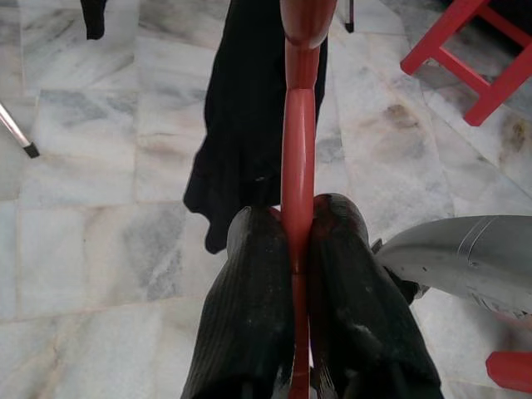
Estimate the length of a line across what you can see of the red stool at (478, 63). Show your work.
True size ≈ 30.5 cm
Edge pixels: (434, 25), (512, 92)
Size in pixels = sqrt((512 - 434)^2 + (92 - 25)^2) = 103 px
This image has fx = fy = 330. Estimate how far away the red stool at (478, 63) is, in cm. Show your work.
Depth = focal length * true size / size in pixels = 330 * 30.5 / 103 = 97.7 cm
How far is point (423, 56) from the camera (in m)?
1.07
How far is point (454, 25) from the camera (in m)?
0.95
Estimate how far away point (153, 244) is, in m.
0.80
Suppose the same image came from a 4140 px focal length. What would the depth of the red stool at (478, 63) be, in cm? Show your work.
Depth = focal length * true size / size in pixels = 4140 * 30.5 / 103 = 1225.9 cm
